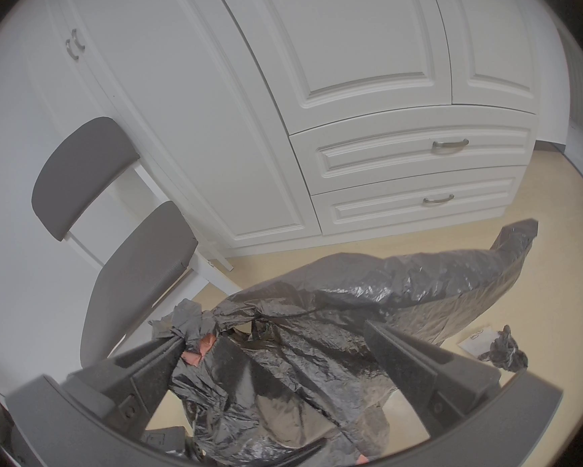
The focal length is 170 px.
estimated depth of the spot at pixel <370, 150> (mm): 379
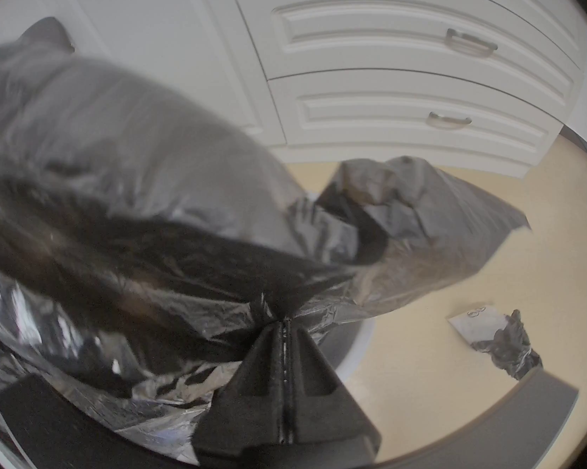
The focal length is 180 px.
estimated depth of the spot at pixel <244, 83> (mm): 309
